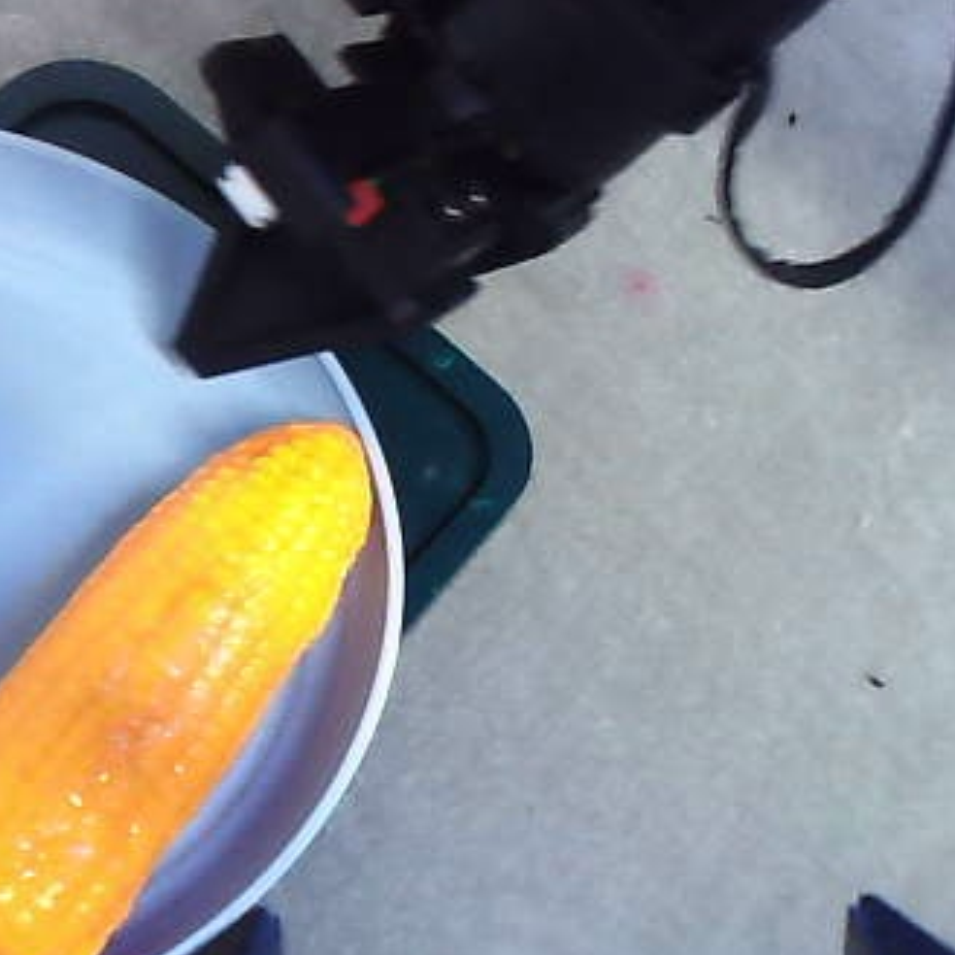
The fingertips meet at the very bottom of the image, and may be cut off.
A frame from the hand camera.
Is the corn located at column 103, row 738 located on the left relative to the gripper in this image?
Yes.
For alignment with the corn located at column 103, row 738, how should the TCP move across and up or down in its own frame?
Left 3.5 in, then down 1.5 in.
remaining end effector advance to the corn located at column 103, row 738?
Approx. 4.9 in.
